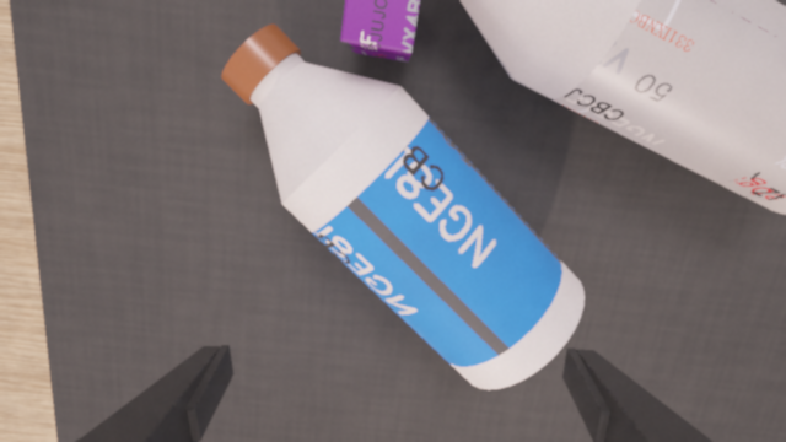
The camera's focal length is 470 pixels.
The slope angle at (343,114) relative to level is 41 degrees.
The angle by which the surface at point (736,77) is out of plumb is 82 degrees.
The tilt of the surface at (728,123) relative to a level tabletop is 30 degrees.
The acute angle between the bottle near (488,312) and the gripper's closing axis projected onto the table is 46 degrees.
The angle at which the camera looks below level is 74 degrees.
